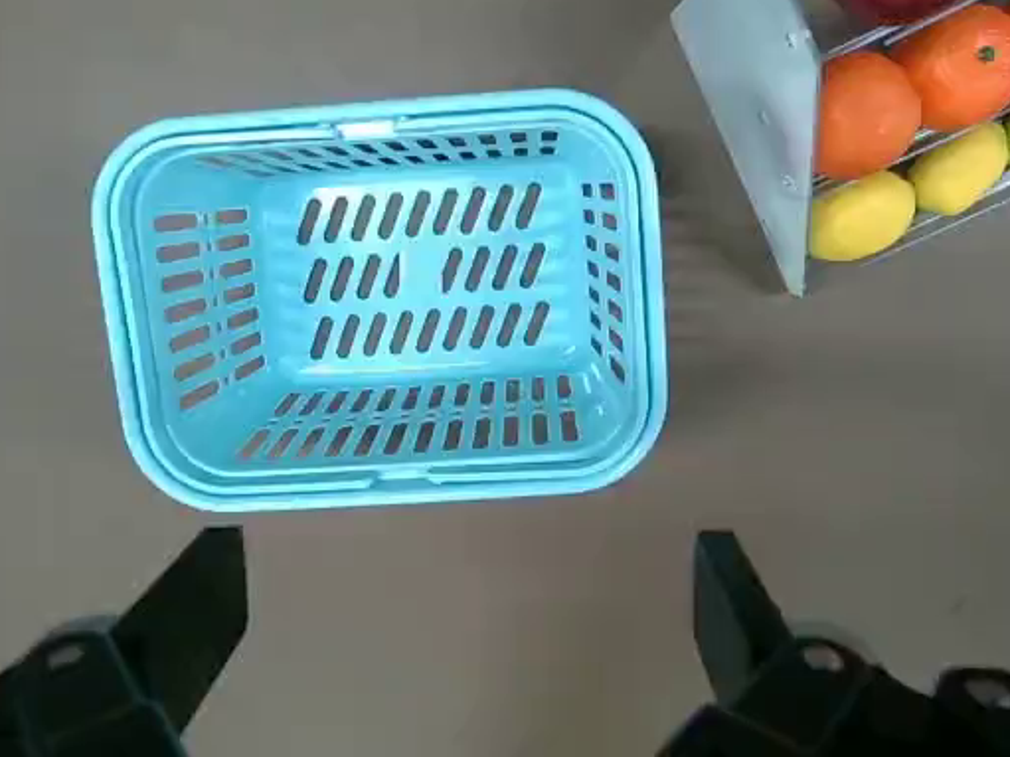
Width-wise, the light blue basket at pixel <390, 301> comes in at 31.8 centimeters.
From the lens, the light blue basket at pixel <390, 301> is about 61.9 centimeters away.
